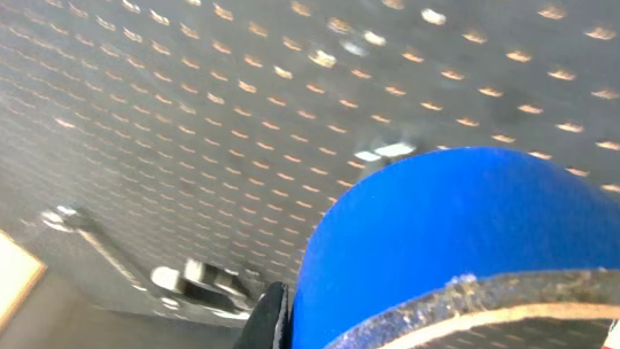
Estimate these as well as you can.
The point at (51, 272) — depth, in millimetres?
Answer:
Maybe 614 mm.
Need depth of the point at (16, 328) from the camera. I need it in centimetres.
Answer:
65.0 cm or so.
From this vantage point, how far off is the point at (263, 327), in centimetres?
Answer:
Its depth is about 7.4 cm.
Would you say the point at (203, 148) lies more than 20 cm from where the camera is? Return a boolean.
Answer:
true
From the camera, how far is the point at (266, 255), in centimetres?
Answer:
Estimated at 32.4 cm.
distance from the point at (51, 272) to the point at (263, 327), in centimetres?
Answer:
Somewhere around 69.8 cm.
